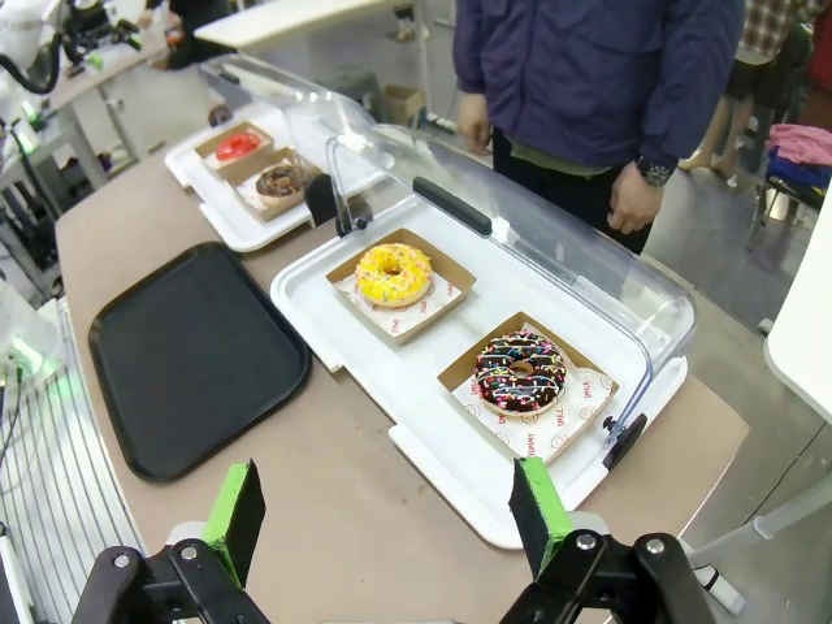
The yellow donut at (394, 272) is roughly 9.0cm across.
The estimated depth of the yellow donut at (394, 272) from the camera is 57.4cm.
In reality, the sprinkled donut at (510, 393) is 9.1cm wide.
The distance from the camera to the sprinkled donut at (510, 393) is 45.3cm.
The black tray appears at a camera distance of 56.4cm.
